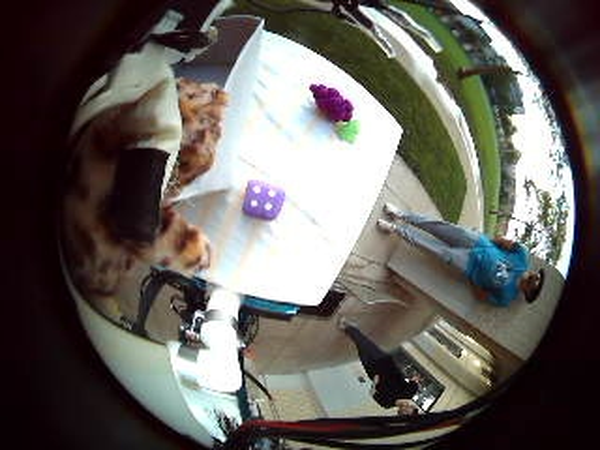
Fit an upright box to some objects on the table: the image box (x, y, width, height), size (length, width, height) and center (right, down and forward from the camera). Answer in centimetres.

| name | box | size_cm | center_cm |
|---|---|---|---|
| purple grape bunch | [309, 84, 43, 38] | [11.9, 5.8, 5.9] | [6.6, -28.7, 25.9] |

